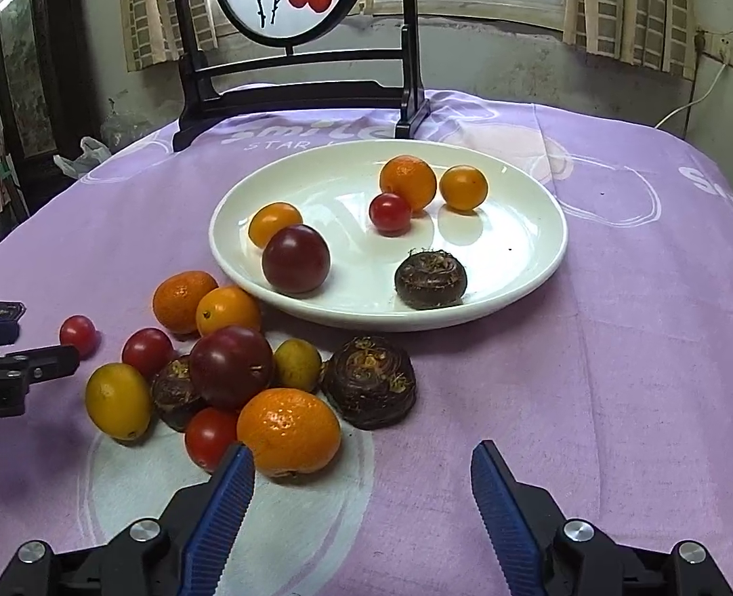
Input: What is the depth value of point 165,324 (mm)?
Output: approximately 239 mm
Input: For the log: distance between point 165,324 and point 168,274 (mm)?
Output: approximately 80 mm
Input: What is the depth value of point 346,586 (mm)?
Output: approximately 134 mm
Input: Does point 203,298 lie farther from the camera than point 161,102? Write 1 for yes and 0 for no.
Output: 0
